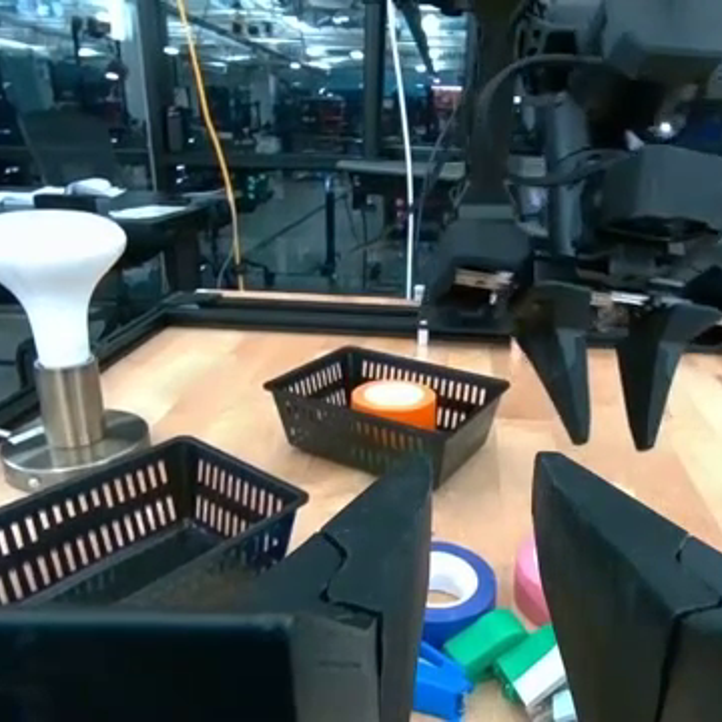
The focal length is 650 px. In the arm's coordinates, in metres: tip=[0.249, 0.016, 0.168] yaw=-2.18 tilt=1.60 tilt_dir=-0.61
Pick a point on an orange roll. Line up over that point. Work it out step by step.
Orange roll: at (396, 404)
Spot straight below the gripper: below the picture
Offset right in the picture ≈ -0.021 m
Offset up in the picture ≈ 0.357 m
Picture right, in the arm's axes = (cos(yaw), sin(yaw)) = (cos(-2.18), sin(-2.18)) = (-0.572, -0.820)
Picture up, in the arm's axes = (-sin(yaw), cos(yaw)) = (0.820, -0.572)
Move = offset right × picture right + offset up × picture up = -0.021 × (-0.572, -0.820) + 0.357 × (0.820, -0.572) = (0.305, -0.187) m
Target = tip + move = (0.249, 0.016) + (0.305, -0.187) = (0.554, -0.171) m
Distance to move = √(0.305² + (-0.187)²) = 0.358 m
Lined up before moving (within 0.02 m)? 0.358 ≥ 0.02, so no
